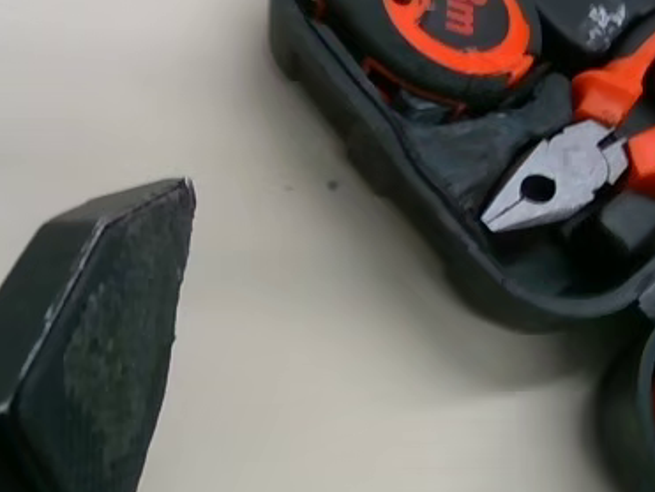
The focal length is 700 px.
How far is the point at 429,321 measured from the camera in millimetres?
191

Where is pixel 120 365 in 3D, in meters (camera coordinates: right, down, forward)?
(-0.021, 0.012, 0.074)

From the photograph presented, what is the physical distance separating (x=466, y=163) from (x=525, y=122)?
0.025m

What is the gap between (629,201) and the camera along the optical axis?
0.194 m

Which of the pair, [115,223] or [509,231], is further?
[509,231]

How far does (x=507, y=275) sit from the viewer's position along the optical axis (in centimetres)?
17.5

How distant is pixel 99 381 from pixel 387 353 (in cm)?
12.1

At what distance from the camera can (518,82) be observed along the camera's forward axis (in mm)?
199

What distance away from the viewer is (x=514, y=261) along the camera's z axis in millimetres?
189

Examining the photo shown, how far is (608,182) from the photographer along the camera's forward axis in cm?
19.4

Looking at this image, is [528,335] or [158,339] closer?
[158,339]

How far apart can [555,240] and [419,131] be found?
50mm

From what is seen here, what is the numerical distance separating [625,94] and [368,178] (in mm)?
82

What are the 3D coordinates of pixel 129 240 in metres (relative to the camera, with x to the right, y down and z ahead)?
(-0.021, -0.001, 0.077)

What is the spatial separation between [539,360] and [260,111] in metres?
0.110

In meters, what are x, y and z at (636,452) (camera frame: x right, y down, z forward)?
(0.077, 0.052, 0.167)

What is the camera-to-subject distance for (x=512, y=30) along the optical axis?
0.201m

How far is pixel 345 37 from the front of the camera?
200mm

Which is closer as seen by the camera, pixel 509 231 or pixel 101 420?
pixel 101 420

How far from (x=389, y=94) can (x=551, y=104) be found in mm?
50

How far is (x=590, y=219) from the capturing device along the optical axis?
7.54 inches
